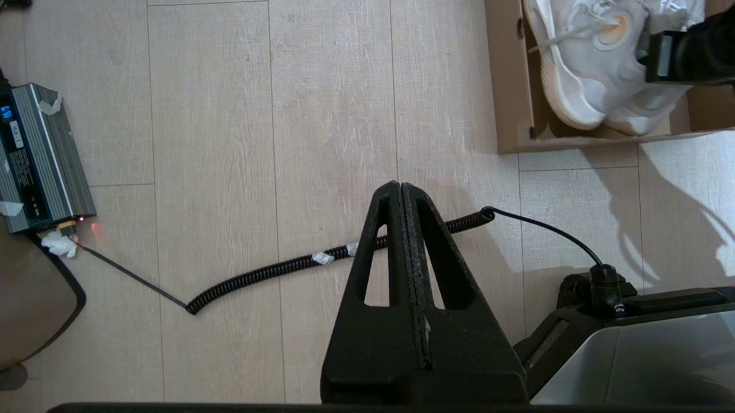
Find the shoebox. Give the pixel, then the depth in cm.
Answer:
[508, 86], 58.7 cm

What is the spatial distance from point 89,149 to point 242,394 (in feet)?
1.630

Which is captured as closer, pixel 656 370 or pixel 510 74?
pixel 656 370

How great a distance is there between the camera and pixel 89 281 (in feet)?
2.098

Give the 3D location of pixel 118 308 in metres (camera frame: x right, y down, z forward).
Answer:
(-0.428, 0.169, 0.639)

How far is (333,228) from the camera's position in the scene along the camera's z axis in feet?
2.112

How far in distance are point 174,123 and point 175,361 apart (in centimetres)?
41.0

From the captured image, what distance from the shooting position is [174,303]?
639 mm

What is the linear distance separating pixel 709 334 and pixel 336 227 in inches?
19.58

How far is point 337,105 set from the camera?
0.648 meters

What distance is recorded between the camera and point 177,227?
64.0 cm

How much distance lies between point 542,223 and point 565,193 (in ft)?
0.222

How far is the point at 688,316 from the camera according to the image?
394 mm

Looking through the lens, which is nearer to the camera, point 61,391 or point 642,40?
point 642,40

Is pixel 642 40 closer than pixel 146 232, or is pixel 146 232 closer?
pixel 642 40

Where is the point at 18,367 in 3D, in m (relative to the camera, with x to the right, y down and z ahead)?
(-0.596, 0.268, 0.636)

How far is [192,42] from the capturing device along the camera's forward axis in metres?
0.645

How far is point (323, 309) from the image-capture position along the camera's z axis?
0.639m
